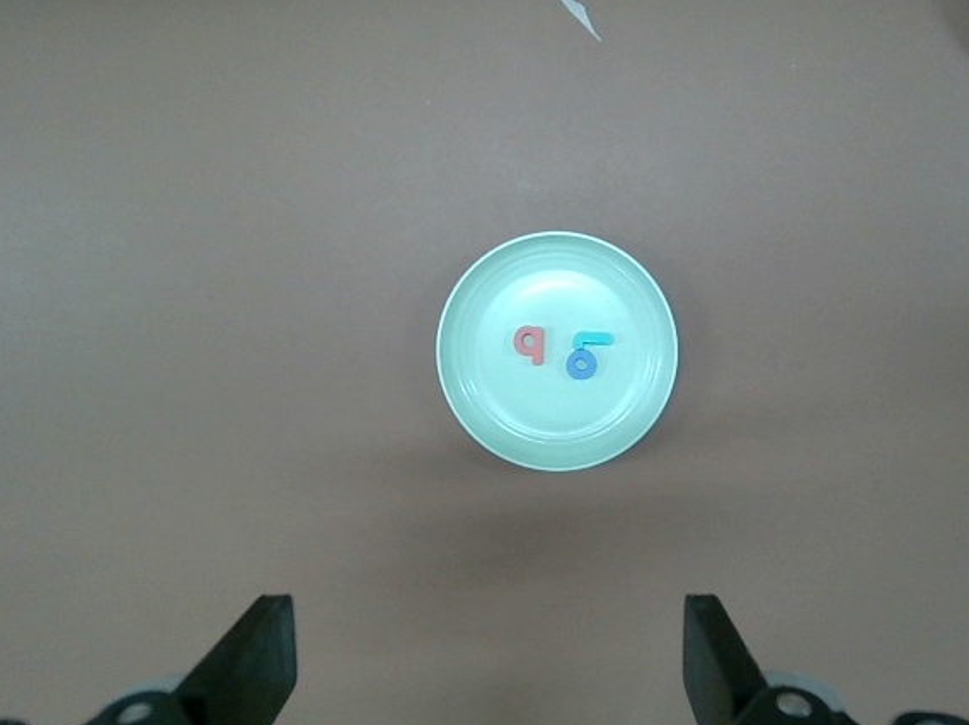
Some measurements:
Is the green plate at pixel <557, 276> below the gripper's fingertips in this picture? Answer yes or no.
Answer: No.
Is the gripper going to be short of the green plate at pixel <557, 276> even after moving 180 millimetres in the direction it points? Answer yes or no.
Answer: Yes.
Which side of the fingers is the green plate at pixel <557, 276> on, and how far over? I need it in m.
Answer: Right 0.030 metres.
